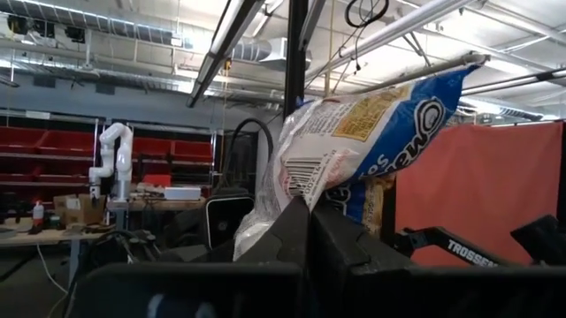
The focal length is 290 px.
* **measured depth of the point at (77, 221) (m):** 2.446
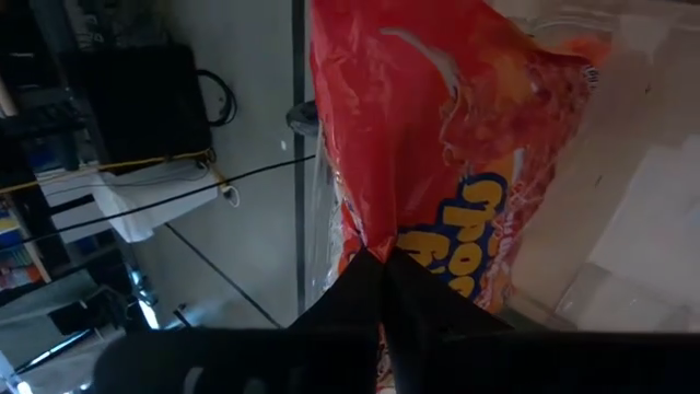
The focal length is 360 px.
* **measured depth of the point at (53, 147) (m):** 2.399
